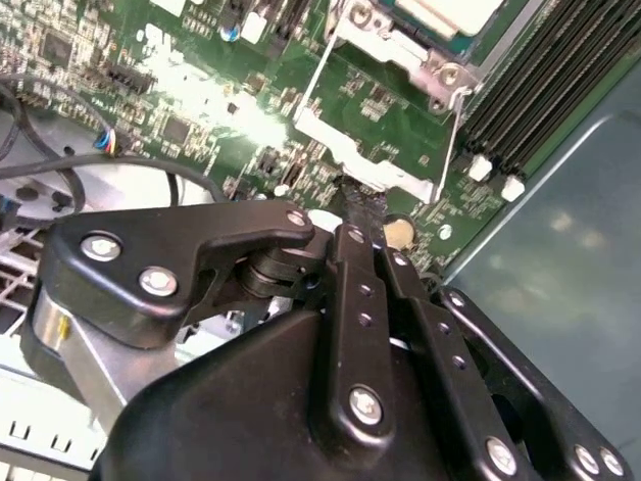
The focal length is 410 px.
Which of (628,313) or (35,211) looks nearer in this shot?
(628,313)

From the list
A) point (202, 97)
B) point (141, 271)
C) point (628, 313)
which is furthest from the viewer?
point (202, 97)

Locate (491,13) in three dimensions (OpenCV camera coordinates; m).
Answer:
(0.069, -0.091, 0.161)

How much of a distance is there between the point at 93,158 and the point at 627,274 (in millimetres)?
226

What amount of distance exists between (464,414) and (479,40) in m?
0.16

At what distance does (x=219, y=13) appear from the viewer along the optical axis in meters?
0.15

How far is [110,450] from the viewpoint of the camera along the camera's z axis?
0.164 ft

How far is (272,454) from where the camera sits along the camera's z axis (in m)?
0.06

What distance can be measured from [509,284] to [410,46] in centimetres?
11.5

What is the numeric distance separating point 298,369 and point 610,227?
5.64 inches

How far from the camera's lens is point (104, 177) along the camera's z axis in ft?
0.73

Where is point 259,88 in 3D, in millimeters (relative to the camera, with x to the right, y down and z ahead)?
(-27, -69, 183)

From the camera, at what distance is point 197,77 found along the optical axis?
0.593 feet

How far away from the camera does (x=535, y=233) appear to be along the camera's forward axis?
0.614 ft

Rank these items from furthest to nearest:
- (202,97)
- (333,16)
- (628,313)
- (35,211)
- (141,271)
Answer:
(35,211)
(202,97)
(333,16)
(628,313)
(141,271)

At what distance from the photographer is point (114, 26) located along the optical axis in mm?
170

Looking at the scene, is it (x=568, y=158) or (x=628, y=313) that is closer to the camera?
(x=628, y=313)

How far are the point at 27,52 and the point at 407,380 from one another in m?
0.21

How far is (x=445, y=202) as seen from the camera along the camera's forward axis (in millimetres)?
212

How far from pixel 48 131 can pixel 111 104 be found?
4.8 cm

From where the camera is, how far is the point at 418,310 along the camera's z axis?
0.10 m

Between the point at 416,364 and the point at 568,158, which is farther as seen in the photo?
the point at 568,158

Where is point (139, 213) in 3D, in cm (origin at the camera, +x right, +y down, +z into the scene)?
(-3.7, -0.5, 8.3)
